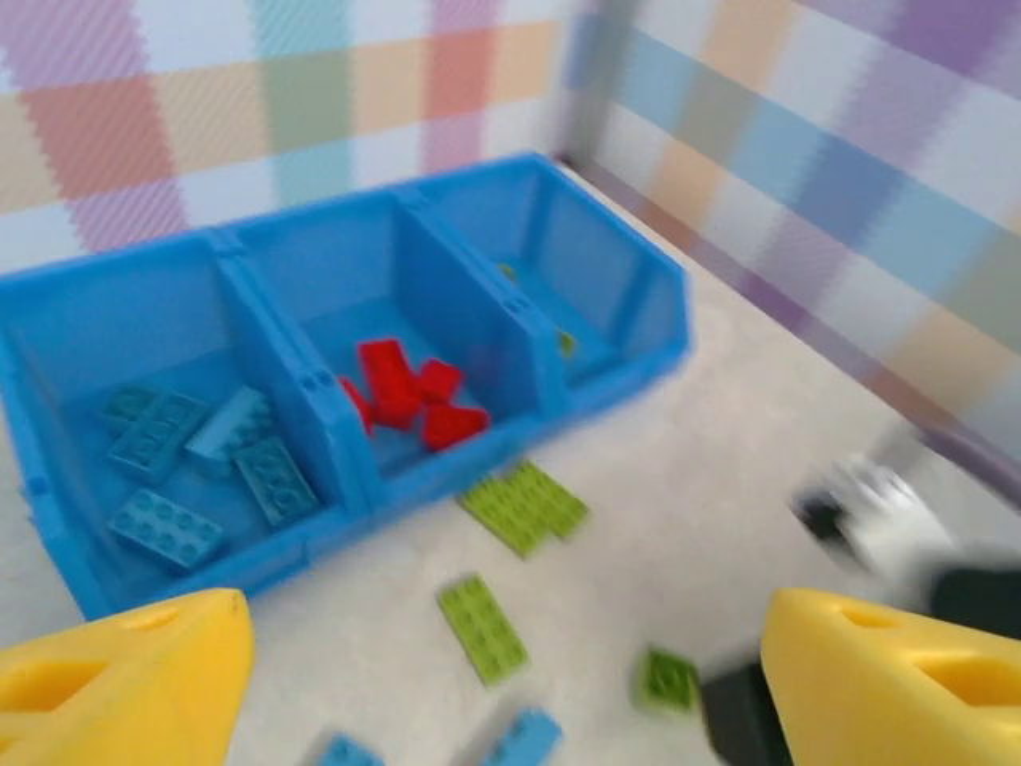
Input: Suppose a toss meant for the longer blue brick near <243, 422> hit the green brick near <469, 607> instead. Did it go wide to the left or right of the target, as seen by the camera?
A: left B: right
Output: B
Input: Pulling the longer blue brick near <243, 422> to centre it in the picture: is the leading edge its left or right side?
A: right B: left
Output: A
